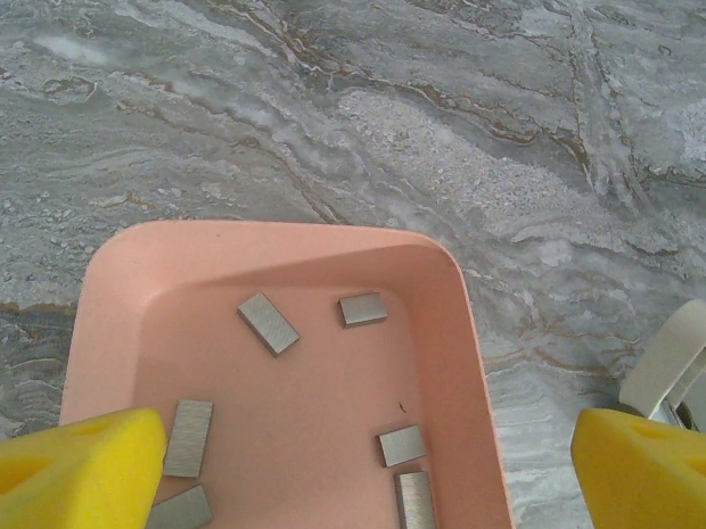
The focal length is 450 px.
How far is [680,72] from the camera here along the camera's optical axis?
0.362 meters

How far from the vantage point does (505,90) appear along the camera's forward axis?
0.969 ft

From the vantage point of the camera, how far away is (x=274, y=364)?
184 mm

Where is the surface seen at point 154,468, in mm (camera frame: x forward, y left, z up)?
(90, 40, -41)

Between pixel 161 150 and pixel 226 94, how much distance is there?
49 mm

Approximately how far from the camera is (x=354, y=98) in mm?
259

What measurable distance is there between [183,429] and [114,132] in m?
0.141

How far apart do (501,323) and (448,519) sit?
0.094m

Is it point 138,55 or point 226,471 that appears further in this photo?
point 138,55

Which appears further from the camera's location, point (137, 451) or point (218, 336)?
point (218, 336)

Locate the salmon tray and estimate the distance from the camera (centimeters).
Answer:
(277, 249), 17.3 centimeters

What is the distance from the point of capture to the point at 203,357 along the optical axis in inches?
7.01

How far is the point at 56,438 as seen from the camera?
76mm

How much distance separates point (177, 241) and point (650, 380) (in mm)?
197

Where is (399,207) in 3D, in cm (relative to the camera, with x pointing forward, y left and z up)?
(23.4, -2.4, 3.0)

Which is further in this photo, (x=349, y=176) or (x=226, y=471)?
(x=349, y=176)

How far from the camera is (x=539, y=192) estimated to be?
10.40 inches

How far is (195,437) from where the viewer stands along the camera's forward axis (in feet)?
0.533
